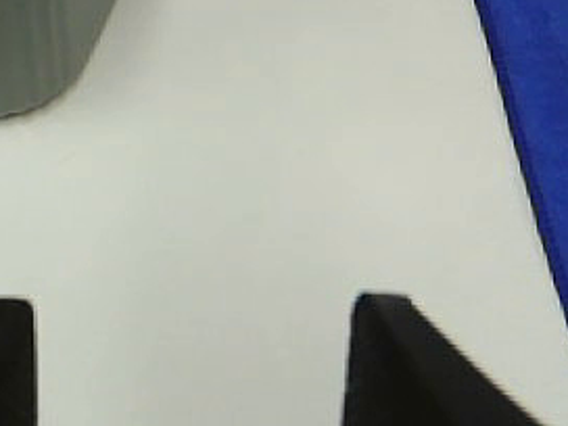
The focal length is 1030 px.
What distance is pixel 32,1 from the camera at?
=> The estimated depth of pixel 32,1 from the camera is 38.1 cm.
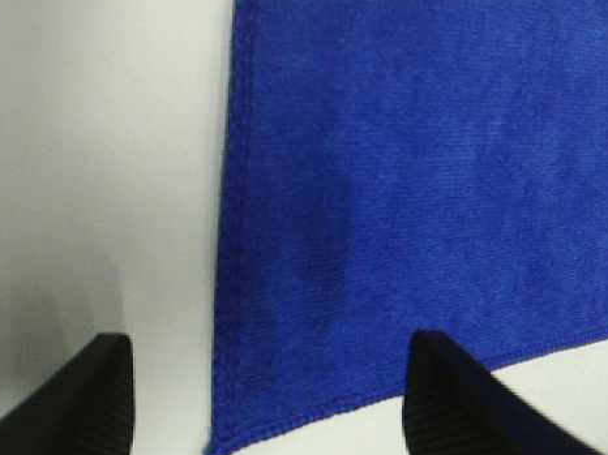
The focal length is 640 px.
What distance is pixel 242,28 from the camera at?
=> The estimated depth of pixel 242,28 from the camera is 12.1 cm.
